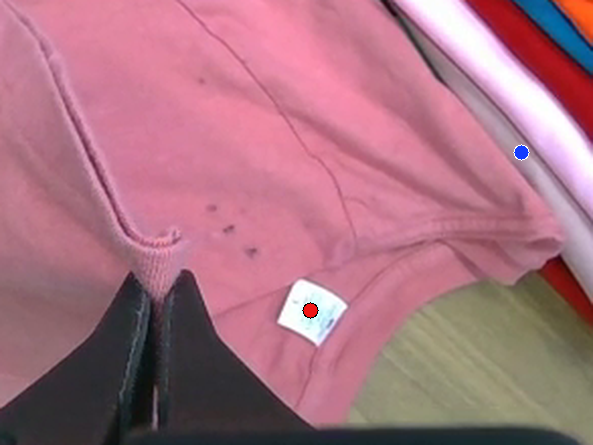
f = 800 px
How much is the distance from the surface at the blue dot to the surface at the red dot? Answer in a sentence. The distance is about 122 mm.
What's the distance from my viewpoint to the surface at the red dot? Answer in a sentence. I'd say 394 mm.
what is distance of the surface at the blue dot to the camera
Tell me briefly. Roughly 373 mm.
